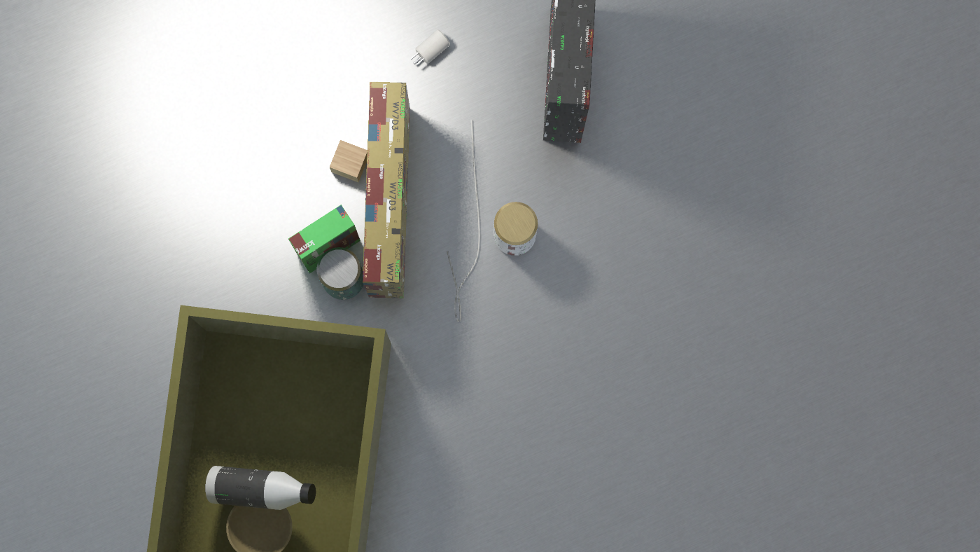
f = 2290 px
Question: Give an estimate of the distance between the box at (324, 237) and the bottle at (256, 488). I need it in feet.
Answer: 1.3

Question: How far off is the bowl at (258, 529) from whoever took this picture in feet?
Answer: 11.4

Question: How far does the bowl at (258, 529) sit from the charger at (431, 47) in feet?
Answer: 2.6

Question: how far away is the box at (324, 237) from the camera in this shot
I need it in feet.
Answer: 11.1

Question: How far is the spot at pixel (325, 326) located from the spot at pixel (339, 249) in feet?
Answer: 0.5

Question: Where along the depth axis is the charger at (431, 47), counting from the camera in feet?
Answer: 11.7

